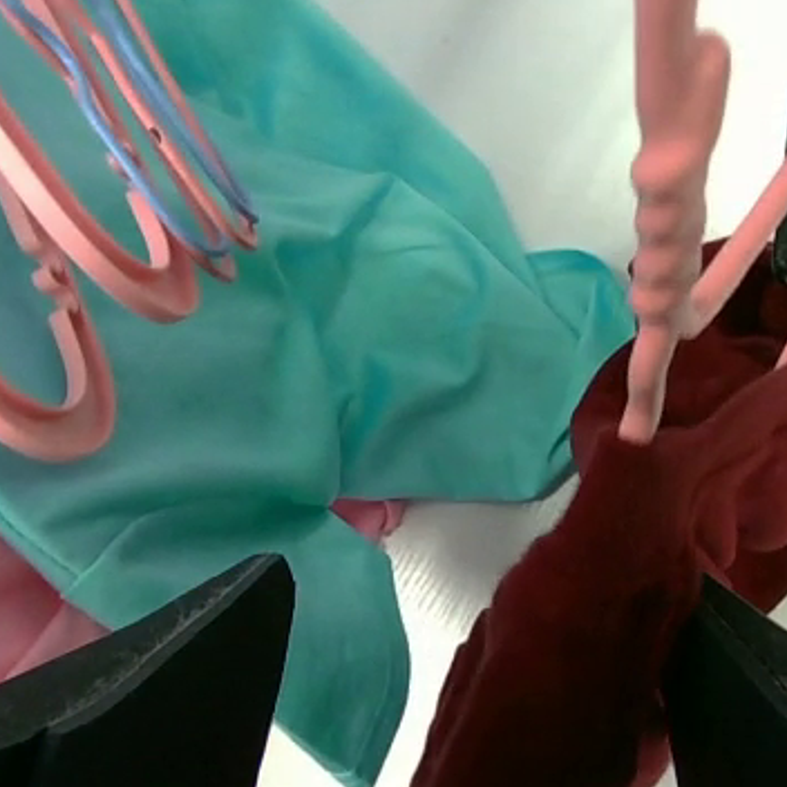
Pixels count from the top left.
Still short of the teal garment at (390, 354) after the jaws advance 20 cm straight ahead? yes
Determine the left-right offset of the teal garment from the fingertips. Reply in plain English. My estimate is 6.0 cm left.
Is the separation between the cloth at (499, 745) and the tool tip below 4.7 cm? yes
